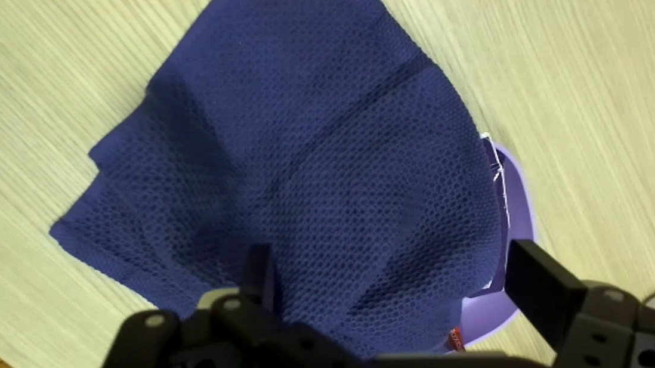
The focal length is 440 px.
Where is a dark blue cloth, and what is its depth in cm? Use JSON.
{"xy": [294, 145], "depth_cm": 30.1}
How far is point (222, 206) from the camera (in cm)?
28.9
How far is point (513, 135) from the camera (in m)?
0.334
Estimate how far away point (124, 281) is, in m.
0.317
